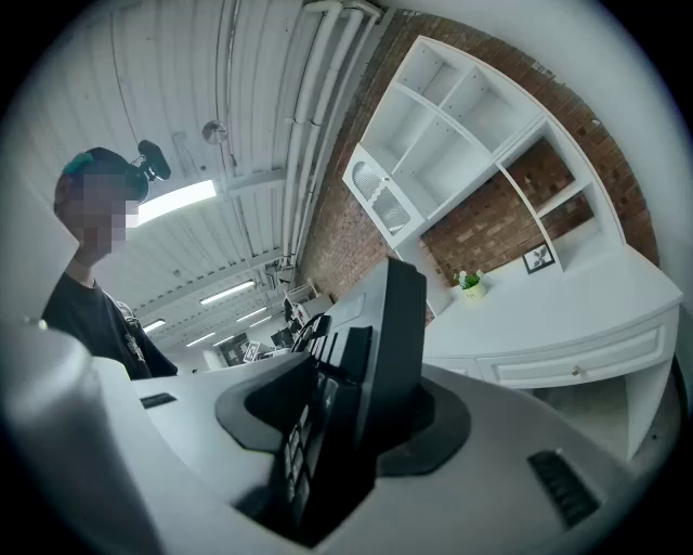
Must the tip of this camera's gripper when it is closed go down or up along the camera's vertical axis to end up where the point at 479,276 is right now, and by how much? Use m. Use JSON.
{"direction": "up", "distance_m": 0.044}

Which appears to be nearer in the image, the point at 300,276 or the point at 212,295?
the point at 212,295

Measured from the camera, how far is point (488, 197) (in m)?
0.662

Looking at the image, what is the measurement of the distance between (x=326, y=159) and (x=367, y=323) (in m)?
2.061

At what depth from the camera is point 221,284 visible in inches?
129.76

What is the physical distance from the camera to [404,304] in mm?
75

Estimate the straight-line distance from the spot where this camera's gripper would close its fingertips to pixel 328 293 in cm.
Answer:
313.3

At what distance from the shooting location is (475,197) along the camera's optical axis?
2.365 feet

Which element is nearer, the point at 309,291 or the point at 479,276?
the point at 479,276

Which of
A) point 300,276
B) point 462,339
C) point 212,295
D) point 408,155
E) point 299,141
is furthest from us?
point 300,276

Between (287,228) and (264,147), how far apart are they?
46.82 inches

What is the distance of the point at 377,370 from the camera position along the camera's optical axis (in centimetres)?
6.2

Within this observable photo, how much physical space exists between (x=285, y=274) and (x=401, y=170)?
400.8 centimetres

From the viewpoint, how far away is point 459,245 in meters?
0.914

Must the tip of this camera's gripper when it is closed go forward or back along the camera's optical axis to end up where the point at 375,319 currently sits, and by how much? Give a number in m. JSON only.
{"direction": "back", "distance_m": 0.032}

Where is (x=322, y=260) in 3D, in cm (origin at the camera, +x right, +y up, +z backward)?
(-40.1, 25.7, -285.8)

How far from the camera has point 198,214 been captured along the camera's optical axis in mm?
1683

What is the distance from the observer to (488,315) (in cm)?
55.9

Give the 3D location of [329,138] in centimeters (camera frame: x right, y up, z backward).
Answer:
(-15.2, 138.2, -136.5)

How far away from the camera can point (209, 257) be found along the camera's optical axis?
8.356 ft

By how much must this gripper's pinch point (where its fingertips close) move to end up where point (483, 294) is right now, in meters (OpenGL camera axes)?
(0.751, -0.049, -0.617)

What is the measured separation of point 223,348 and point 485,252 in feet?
20.176

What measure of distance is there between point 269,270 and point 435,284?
4095 mm

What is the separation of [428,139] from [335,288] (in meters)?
2.504

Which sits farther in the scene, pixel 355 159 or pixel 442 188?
pixel 355 159

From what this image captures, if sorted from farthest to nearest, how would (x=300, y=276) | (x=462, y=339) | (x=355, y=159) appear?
(x=300, y=276) → (x=355, y=159) → (x=462, y=339)

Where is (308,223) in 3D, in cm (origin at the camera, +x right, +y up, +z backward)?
(-62.3, 87.1, -267.0)
